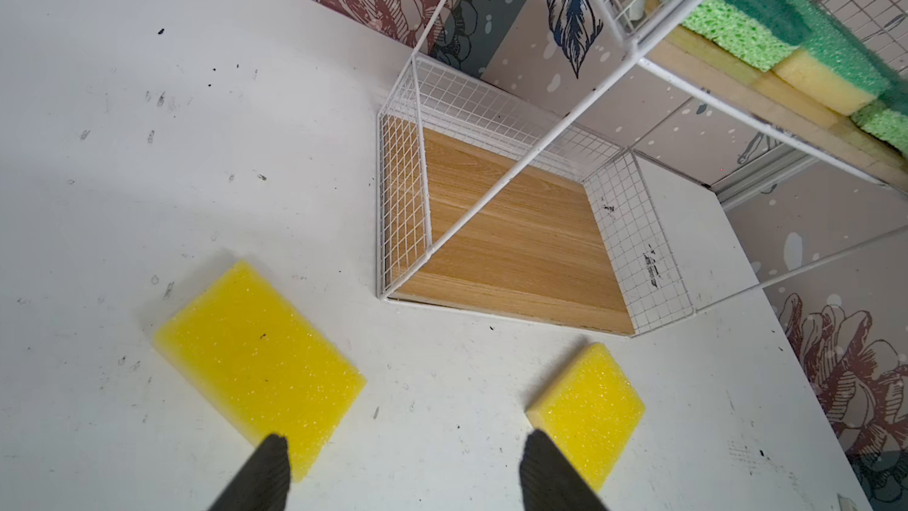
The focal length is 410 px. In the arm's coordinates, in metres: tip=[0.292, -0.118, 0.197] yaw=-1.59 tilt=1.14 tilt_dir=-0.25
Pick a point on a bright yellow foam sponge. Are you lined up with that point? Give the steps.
Bright yellow foam sponge: pixel (255, 357)
Spot straight below the gripper: (249, 499)
Error right in the picture ≈ -0.014 m
Error up in the picture ≈ 0.067 m
Picture right, in the arm's axes = (cos(yaw), sin(yaw)) = (cos(-1.59), sin(-1.59)) = (-0.019, -1.000)
Picture up, in the arm's axes = (-sin(yaw), cos(yaw)) = (1.000, -0.019)
Move = error right · picture right + error up · picture up = -0.014 · (-0.019, -1.000) + 0.067 · (1.000, -0.019) = (0.067, 0.013) m
Goal = tip + move = (0.292, -0.118) + (0.067, 0.013) = (0.359, -0.105) m
Length of the move = √(0.067² + 0.013²) = 0.068 m
Lined up (within 0.02 m)? 0.068 ≥ 0.02, so no
